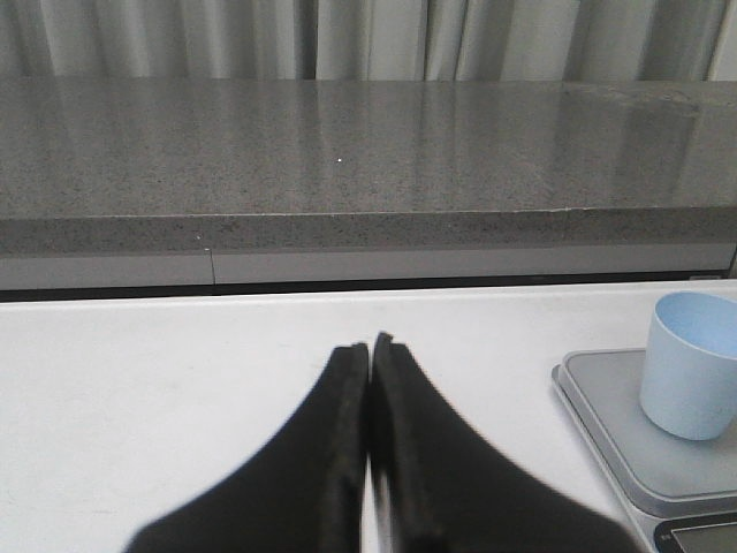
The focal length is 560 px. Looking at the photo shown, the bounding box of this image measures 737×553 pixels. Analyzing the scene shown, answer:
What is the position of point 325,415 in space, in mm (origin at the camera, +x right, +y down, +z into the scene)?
(-7, 26, 89)

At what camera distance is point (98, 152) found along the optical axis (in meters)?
0.70

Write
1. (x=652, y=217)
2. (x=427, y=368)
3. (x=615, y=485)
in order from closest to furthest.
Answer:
(x=615, y=485) < (x=427, y=368) < (x=652, y=217)

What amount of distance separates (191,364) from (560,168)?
47.8 cm

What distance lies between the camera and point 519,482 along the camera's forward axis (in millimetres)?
69

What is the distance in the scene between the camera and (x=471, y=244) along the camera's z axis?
1.972 ft

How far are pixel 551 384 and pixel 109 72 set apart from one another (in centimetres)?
100.6

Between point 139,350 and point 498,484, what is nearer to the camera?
point 498,484

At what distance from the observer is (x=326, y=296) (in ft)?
2.00

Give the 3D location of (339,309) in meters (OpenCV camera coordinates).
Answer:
(-0.032, 0.061, 0.588)

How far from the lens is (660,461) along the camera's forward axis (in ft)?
1.25

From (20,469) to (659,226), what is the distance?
2.038 feet

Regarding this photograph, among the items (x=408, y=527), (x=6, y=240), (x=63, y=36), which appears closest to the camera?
(x=408, y=527)

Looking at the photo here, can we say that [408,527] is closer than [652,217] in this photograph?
Yes

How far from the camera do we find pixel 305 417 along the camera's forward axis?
0.09m

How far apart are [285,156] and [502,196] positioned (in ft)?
0.91

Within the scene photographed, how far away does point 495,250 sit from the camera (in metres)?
0.62

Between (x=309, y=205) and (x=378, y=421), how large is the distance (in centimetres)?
48.8

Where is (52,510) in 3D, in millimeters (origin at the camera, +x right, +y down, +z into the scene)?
(-210, 172, 376)

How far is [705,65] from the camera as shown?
117.0 centimetres

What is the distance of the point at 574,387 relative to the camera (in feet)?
1.46

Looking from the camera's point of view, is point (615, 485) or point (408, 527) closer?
point (408, 527)

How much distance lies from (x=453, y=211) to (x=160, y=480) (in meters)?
0.36
